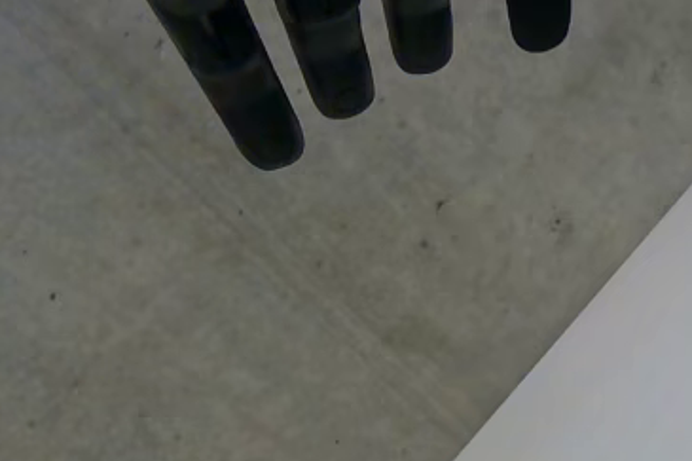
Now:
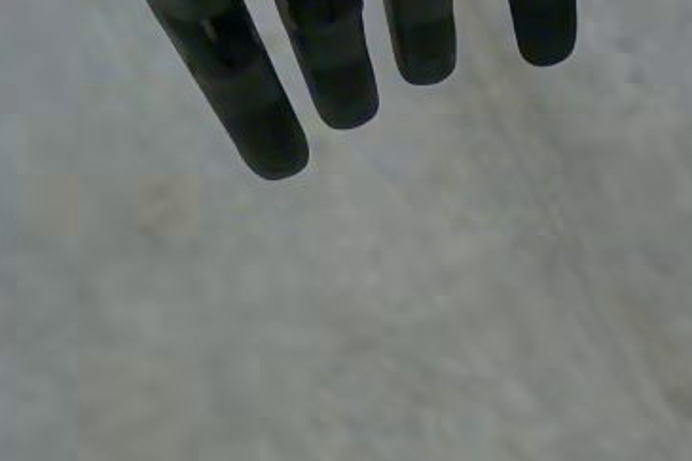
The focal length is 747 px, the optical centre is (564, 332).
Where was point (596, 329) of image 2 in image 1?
[297, 299]
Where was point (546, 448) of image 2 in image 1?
[285, 416]
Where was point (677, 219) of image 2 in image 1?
[342, 180]
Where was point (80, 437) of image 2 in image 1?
out of view
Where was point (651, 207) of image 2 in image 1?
[314, 176]
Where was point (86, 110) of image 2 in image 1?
out of view
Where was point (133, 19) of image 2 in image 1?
out of view
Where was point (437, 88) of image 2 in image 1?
[60, 119]
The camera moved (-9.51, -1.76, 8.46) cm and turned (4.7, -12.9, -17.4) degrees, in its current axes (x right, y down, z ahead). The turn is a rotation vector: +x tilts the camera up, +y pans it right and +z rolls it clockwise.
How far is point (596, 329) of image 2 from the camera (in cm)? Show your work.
Match in image 1: (297, 299)
Lens distortion: small
Without the rotation = (297, 299) rotated by (-4.7, 12.9, 17.4) degrees = (485, 310)
Parallax in x = 485 - 596 = -111 px
Pixels from centre = 485 - 564 = -79 px
Depth = (focal length * move right - pixels from centre * move ahead) / parallax = (747 * (-9.51) - (-79) * 8.46) / (-111) = (-7103.97 - (-668.34)) / (-111) = -6435.63 / (-111) = 58.0 cm
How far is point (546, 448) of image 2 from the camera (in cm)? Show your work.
Match in image 1: (285, 416)
Lens distortion: small
Without the rotation = (285, 416) rotated by (-4.7, 12.9, 17.4) degrees = (440, 413)
Parallax in x = 440 - 546 = -106 px
Pixels from centre = 440 - 564 = -124 px
Depth = (focal length * move right - pixels from centre * move ahead) / parallax = (747 * (-9.51) - (-124) * 8.46) / (-106) = (-7103.97 - (-1049.04)) / (-106) = -6054.93 / (-106) = 57.1 cm
